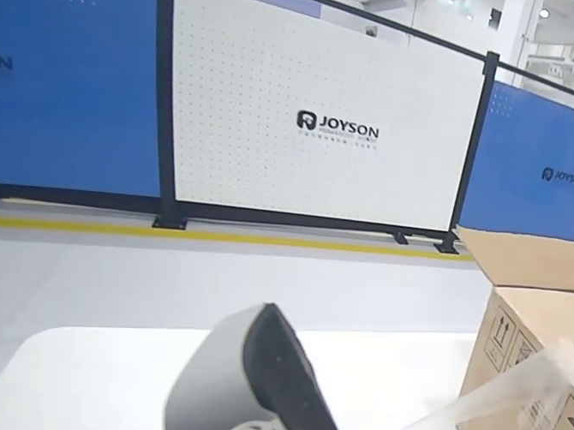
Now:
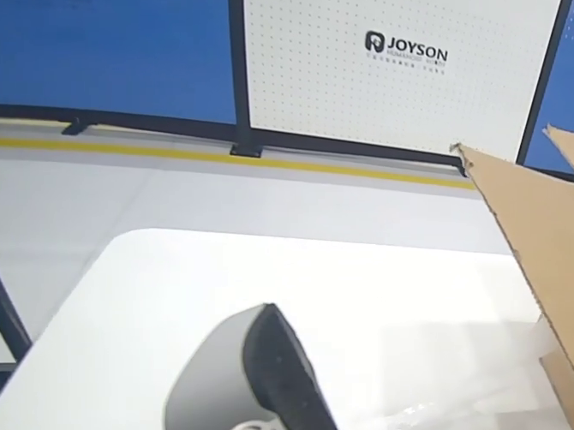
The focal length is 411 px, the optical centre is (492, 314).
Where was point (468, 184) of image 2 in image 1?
[403, 250]
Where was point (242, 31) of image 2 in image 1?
[172, 107]
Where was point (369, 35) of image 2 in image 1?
[301, 114]
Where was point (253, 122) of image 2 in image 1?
[178, 195]
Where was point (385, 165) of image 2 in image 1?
[319, 234]
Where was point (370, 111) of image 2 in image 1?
[304, 183]
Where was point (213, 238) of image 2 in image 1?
[128, 334]
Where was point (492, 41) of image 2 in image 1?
[421, 121]
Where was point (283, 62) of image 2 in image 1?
[213, 137]
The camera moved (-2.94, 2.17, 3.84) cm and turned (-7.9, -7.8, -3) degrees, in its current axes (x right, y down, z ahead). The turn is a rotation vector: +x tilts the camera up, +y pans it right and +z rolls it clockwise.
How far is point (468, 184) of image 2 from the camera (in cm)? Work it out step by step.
Match in image 1: (403, 250)
Lens distortion: small
Corrected for the turn = (403, 250) rotated by (7.9, 7.8, 3) degrees = (463, 189)
Disparity in x = 463 − 468 = -5 px, too small to triangulate
Depth by eye ≈ 243.8 cm
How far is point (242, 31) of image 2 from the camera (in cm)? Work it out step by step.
Match in image 1: (172, 107)
Lens distortion: too large to triangulate
Depth by eye ≈ 170.6 cm
